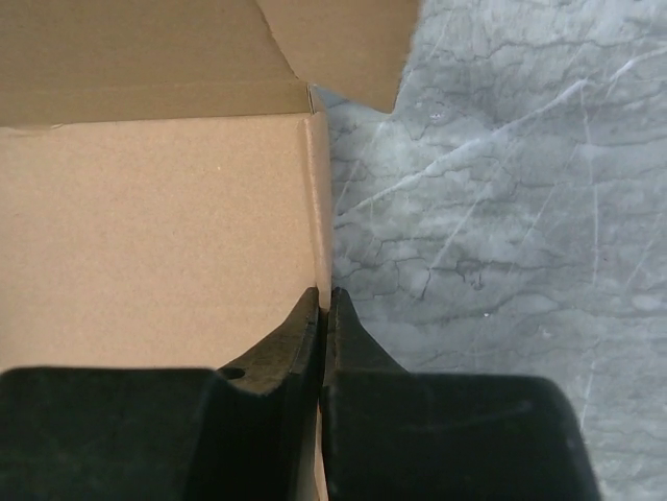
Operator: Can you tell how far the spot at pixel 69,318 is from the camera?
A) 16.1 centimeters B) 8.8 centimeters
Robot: A)
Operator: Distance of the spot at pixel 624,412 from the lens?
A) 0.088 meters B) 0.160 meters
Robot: B)
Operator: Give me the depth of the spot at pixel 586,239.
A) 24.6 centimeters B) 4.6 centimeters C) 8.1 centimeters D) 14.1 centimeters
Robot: D)
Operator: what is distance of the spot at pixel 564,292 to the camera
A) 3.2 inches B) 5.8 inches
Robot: B)
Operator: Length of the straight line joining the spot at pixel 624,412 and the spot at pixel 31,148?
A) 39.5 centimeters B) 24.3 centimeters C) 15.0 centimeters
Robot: B)
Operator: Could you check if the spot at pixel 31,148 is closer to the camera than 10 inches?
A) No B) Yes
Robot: B)
